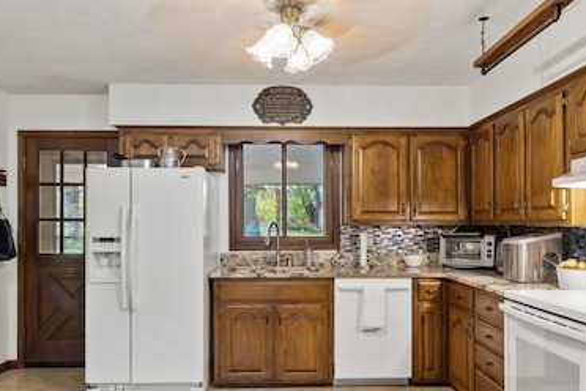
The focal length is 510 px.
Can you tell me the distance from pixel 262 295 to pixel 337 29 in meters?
1.98

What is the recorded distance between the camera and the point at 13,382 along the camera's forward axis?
13.1ft

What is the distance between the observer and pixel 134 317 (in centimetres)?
362

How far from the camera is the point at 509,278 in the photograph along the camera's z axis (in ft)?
10.8

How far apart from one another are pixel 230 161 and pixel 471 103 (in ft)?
6.86

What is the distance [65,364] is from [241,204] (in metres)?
2.10

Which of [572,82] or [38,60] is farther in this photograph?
[38,60]

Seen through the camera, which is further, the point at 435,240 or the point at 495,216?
the point at 435,240

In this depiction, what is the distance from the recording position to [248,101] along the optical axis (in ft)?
14.0

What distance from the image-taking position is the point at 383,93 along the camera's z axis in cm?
434

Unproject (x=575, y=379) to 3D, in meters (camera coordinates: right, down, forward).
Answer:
(1.14, 0.74, 2.04)

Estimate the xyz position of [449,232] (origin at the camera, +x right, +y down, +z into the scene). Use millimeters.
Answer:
(1377, 331, 4513)

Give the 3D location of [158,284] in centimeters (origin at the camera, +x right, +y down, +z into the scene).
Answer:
(-96, 64, 364)

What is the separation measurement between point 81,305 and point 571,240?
3928 millimetres

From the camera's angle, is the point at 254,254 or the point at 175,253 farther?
the point at 254,254

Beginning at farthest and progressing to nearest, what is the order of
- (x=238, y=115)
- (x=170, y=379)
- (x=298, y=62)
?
(x=238, y=115), (x=170, y=379), (x=298, y=62)

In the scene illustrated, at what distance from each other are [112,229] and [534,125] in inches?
114

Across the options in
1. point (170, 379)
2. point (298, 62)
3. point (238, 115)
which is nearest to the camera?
point (298, 62)

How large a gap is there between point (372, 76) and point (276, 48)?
1729mm

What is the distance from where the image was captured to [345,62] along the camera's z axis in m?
3.68

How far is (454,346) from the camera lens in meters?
3.72

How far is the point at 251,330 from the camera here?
3.86 metres

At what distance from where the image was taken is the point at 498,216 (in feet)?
12.1
